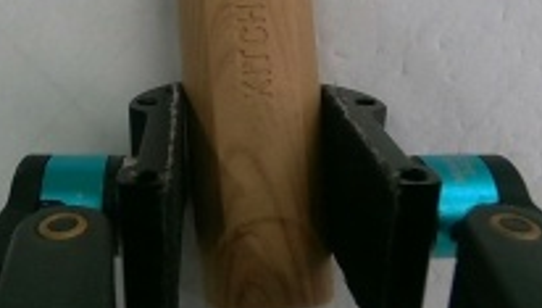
Q1. i need the depth for pixel (x=140, y=90)
[cm] Just the number.
A1. 10.6

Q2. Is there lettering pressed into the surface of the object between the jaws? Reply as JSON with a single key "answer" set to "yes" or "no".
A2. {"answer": "yes"}

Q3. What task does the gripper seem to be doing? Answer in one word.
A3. Grasping

Q4. I'd like to know the distance between pixel (x=411, y=109) and pixel (x=301, y=254). [cm] Just the number.
A4. 3.9

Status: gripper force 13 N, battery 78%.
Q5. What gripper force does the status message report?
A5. 13 N

Q6. Estimate the distance that separates pixel (x=3, y=248) and the wooden handle at (x=248, y=35). [cm] Just the number.
A6. 4.6

Q7. what is distance of the wooden handle at (x=248, y=35) to the camera
[cm] Just the number.
A7. 8.7

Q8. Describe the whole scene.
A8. A gripper with two black jaws and bright teal parts on either side is positioned around a light brown wooden piece with letters marked on it. The background is a plain, pale grey surface.

